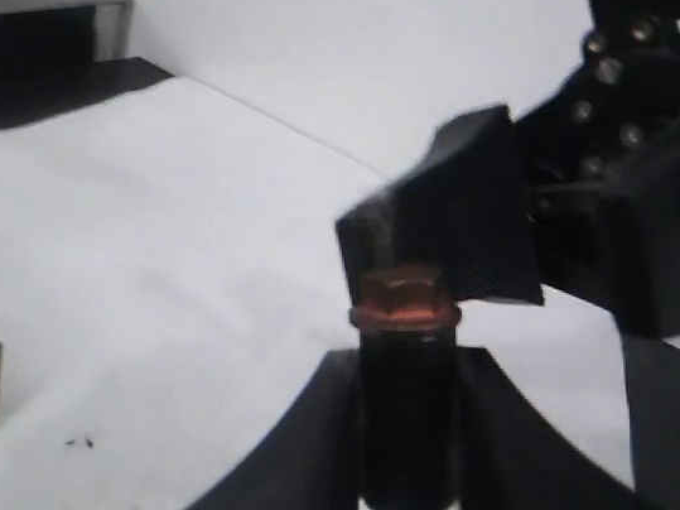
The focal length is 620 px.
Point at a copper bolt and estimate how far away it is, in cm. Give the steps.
Location: (404, 298)
Opposite edges: (362, 299), (450, 297)
Size in pixels = √((450 − 362)² + (299 − 297)²) = 88 px
Real size ≈ 1.6 cm
Depth = focal length × real size / size in pixels = 620 × 1.6 / 88 = 11.3 cm
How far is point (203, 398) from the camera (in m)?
0.414
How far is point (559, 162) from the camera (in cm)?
17.8
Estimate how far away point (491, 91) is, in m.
0.582
